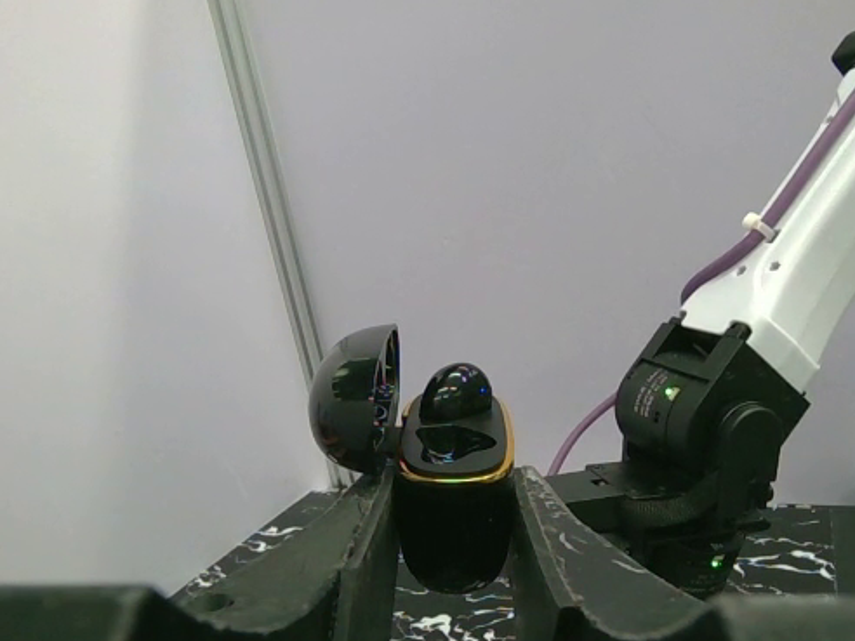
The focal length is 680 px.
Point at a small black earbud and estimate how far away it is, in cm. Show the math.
Pixel: (456, 393)
Endpoints: (421, 401), (488, 382)
Apparent size = sqrt((488 - 421)^2 + (401 - 382)^2) = 70 px
True size: about 1.4 cm
Distance from the camera = focal length * true size / apparent size = 680 * 1.4 / 70 = 13.6 cm
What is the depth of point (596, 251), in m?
0.804
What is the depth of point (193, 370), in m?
0.848
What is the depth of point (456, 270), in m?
0.887
